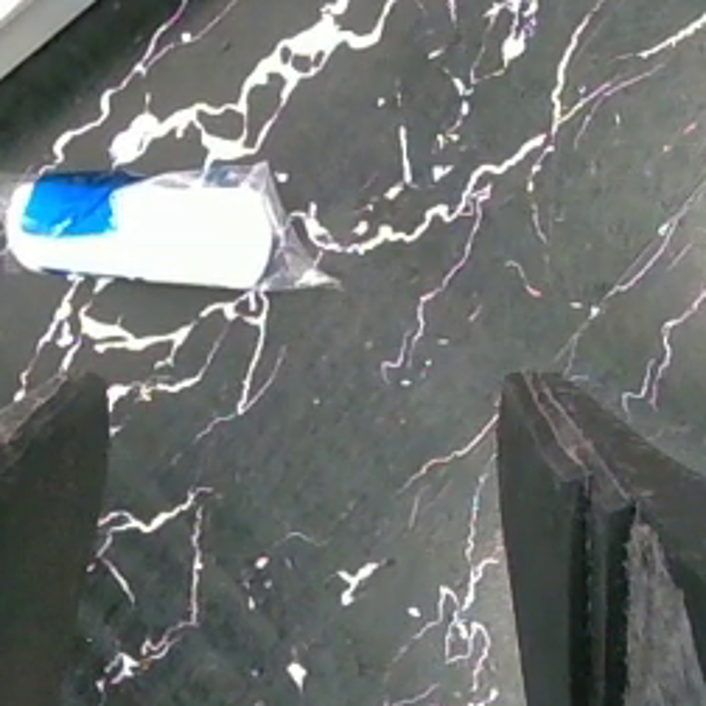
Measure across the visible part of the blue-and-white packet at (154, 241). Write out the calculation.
Actual size: about 3.1 cm
Edge pixels: (154, 177), (154, 281)
Apparent size = 281 - 177 = 104 px
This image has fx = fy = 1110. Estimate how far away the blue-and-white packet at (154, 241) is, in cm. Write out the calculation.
Depth = focal length * actual size / apparent size = 1110 * 3.1 / 104 = 33.1 cm
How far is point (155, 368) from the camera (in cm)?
35.9
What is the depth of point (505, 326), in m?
0.315
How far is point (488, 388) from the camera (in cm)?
31.5
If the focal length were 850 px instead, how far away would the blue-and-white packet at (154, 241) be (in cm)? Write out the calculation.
Depth = focal length * actual size / apparent size = 850 * 3.1 / 104 = 25.3 cm
